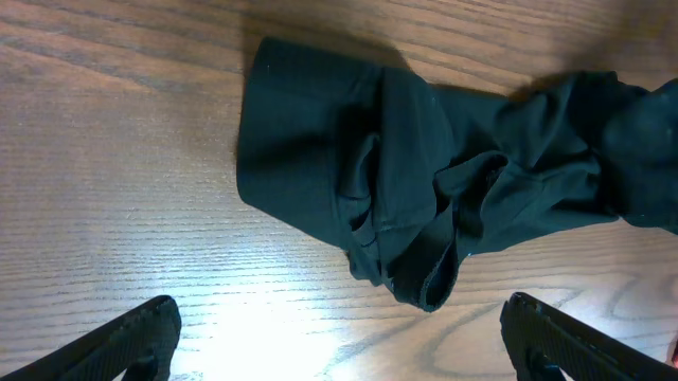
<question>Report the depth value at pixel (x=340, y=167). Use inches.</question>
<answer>8.6</answer>
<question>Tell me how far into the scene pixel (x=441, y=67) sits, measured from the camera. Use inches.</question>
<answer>11.0</answer>
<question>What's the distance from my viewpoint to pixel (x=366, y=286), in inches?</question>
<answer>10.9</answer>
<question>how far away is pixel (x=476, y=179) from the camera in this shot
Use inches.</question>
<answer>10.1</answer>
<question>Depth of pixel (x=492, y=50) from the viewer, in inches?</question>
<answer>11.5</answer>
